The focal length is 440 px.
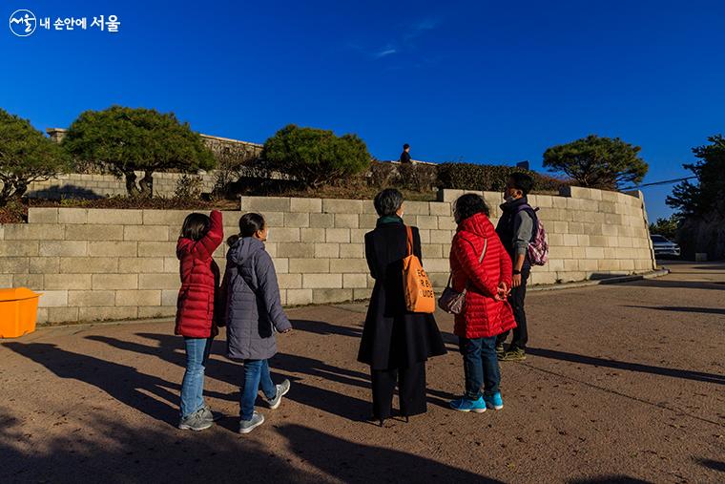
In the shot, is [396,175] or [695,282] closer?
[695,282]

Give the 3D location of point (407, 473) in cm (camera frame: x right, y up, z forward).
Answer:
(27, -138, 264)

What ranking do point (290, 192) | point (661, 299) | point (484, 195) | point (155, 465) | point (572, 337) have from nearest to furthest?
1. point (155, 465)
2. point (572, 337)
3. point (661, 299)
4. point (484, 195)
5. point (290, 192)

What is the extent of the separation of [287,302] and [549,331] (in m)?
5.04

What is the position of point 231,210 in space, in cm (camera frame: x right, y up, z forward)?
(-283, 68, 959)

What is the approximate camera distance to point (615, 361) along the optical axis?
4.76m

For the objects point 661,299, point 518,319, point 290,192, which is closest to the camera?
point 518,319

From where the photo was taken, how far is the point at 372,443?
121 inches

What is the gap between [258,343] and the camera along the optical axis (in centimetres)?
330

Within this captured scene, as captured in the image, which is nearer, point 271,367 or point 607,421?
point 607,421

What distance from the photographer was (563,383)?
4145 mm

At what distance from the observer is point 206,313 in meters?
3.39

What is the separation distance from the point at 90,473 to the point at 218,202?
8.51 m

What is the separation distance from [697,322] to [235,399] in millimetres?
6456

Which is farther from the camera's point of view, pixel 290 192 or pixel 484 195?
pixel 290 192

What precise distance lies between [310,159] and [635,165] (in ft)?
57.6

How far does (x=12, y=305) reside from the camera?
279 inches

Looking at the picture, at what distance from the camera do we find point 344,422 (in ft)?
11.4

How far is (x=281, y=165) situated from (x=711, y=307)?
392 inches

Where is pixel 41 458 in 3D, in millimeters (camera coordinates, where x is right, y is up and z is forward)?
(-2156, -1455, 2982)

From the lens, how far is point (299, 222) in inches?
366

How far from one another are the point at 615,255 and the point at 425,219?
6.13m

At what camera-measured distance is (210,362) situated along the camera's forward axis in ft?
17.4
